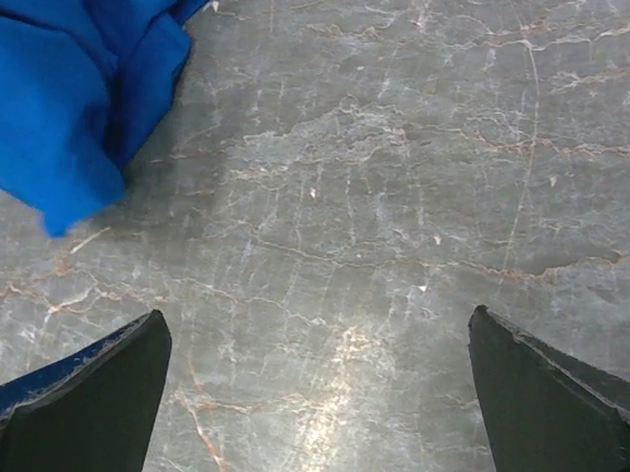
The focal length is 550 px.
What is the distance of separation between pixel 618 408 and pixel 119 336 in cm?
9.9

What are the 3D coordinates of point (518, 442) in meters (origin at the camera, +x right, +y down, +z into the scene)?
(0.042, 0.043, 0.110)

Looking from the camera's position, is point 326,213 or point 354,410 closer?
point 354,410

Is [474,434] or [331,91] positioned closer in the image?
[474,434]

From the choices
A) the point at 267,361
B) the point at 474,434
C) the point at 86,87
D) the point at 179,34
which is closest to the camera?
the point at 474,434

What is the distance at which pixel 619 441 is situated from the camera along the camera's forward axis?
0.07 m

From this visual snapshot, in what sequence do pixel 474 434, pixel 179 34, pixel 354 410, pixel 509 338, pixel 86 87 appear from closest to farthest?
1. pixel 509 338
2. pixel 474 434
3. pixel 354 410
4. pixel 86 87
5. pixel 179 34

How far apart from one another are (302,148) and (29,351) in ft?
0.71

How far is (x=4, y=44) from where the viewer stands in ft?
0.88

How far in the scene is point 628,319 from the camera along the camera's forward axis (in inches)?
8.53

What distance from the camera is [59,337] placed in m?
0.34

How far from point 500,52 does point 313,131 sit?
0.10m

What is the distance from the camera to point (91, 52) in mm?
326

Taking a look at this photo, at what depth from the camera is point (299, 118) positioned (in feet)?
1.02

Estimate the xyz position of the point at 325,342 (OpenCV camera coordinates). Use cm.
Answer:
(0.5, 5.3, 26.7)

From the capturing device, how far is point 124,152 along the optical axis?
0.35 metres

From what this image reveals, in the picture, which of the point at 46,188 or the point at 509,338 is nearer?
the point at 509,338

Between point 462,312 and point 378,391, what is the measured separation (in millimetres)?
53

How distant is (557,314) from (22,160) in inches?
10.55

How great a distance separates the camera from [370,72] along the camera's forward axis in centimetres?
30.0

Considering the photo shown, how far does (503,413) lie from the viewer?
120 mm

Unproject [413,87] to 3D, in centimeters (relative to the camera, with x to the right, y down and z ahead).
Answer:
(5.1, -7.7, 28.6)

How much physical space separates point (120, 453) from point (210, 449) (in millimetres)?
176
